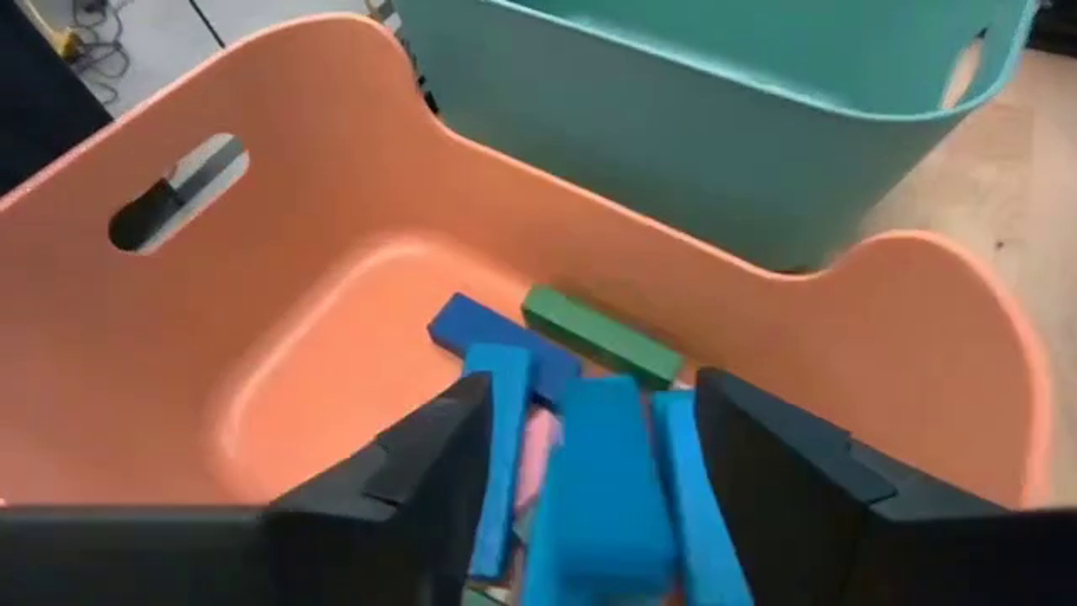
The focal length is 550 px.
> Estimate the actual length of the green block at (559, 317). Tell me briefly.
About 7.7 cm, I think.
> Determine the physical width of the green block at (559, 317). Tell me briefly.
Maybe 1.9 cm.
> Tell me the distance from the camera to the green block at (559, 317). Tell me briefly.
25.1 cm.
